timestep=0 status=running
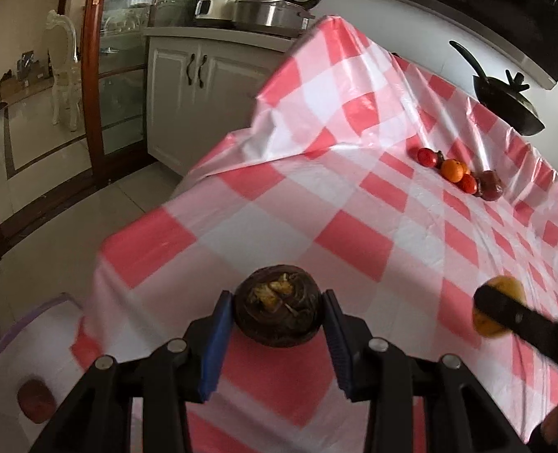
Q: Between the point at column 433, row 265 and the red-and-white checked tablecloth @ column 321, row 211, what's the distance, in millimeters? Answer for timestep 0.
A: 116
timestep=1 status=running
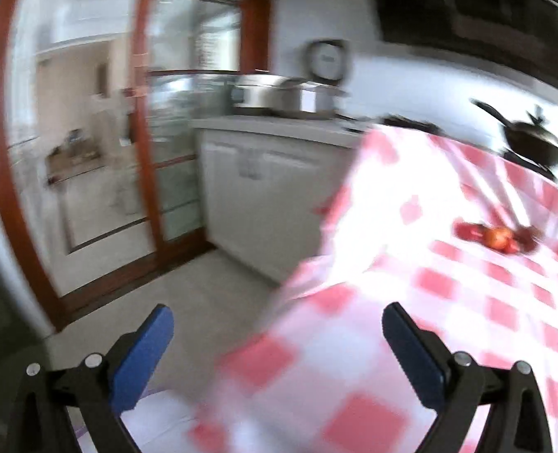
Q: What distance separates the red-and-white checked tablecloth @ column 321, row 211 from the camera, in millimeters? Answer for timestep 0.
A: 211
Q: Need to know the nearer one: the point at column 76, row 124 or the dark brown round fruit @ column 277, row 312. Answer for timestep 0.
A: dark brown round fruit @ column 277, row 312
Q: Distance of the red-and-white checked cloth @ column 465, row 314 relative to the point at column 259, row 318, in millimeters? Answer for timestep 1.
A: 943
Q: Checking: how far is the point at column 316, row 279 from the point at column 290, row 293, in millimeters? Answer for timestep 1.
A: 32
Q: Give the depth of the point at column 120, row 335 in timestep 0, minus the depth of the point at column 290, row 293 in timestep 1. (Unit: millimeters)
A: -155
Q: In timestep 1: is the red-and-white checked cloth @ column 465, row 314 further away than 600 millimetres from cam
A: nope
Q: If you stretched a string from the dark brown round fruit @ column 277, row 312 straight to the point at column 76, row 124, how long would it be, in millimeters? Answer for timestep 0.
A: 2170
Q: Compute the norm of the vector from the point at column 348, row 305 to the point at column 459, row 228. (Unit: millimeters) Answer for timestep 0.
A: 226
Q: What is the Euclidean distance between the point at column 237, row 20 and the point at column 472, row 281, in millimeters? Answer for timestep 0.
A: 1140
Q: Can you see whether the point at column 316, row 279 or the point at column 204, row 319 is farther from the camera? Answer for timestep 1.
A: point at column 204, row 319
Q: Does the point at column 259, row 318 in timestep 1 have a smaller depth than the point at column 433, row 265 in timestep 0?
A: nope
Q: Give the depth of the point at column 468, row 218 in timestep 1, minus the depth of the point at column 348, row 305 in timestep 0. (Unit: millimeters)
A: 277
